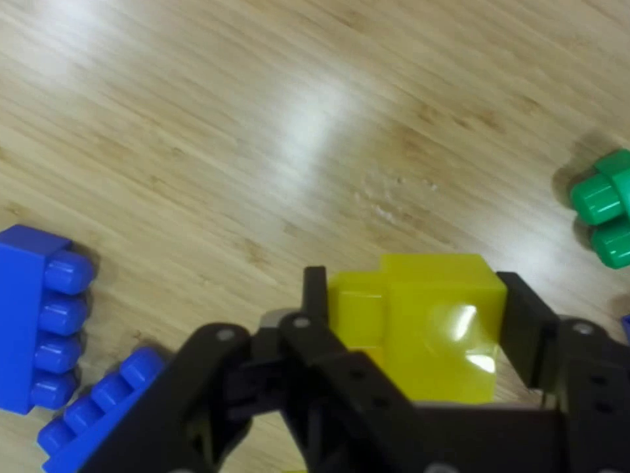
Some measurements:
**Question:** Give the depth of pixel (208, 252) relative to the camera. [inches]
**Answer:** 12.7 in

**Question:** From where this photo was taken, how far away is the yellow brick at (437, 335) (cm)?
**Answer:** 15.0 cm

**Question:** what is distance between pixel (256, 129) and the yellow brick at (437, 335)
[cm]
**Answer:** 18.6 cm

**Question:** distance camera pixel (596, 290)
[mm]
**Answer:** 305 mm

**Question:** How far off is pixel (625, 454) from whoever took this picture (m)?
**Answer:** 0.073 m

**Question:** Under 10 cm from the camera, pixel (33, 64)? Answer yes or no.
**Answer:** no

